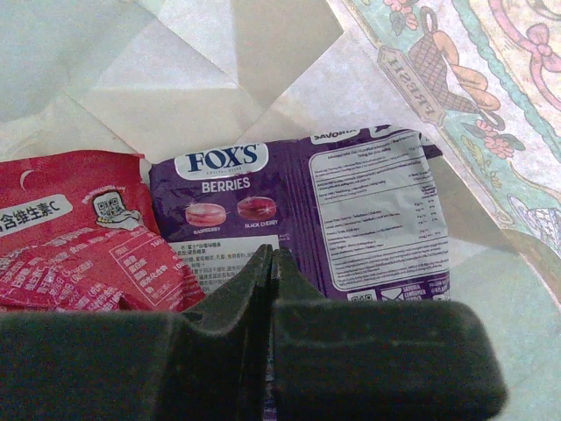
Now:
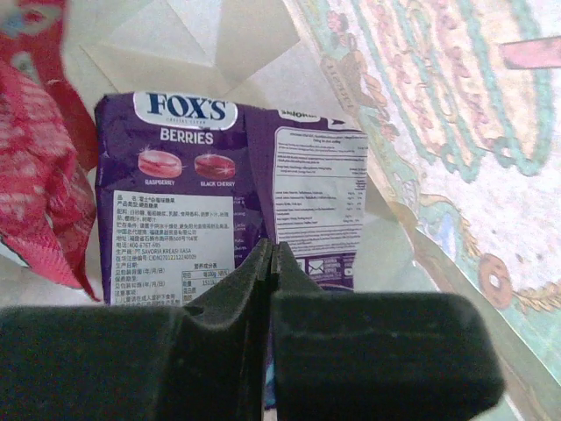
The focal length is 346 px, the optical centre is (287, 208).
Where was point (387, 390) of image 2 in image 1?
on the gripper
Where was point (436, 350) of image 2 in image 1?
on the gripper
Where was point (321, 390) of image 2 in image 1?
on the gripper
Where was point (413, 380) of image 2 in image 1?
on the gripper
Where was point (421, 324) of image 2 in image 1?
on the gripper
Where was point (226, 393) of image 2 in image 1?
on the gripper
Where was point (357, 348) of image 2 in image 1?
on the gripper
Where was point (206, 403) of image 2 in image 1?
on the gripper
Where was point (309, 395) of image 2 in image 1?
on the gripper
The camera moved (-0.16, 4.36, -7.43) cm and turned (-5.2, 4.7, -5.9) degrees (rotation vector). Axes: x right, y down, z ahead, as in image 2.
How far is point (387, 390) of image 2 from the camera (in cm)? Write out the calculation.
Match in image 1: it moves with the camera, so can't triangulate
Estimated depth ≈ 2.9 cm
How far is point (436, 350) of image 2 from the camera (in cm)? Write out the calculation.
Match in image 1: it moves with the camera, so can't triangulate
Estimated depth ≈ 3.1 cm
